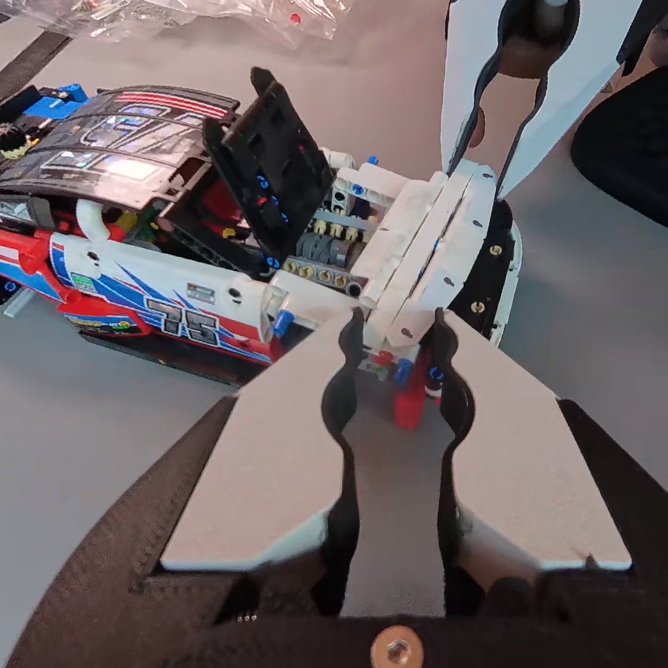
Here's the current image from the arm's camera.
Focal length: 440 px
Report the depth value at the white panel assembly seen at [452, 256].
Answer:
16.3 cm.
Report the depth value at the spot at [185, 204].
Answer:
17.5 cm.
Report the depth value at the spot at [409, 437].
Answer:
17.7 cm.
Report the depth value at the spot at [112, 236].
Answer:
19.9 cm.
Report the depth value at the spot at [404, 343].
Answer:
14.9 cm.
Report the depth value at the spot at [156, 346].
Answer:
21.4 cm.
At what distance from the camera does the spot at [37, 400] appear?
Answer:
21.5 cm.
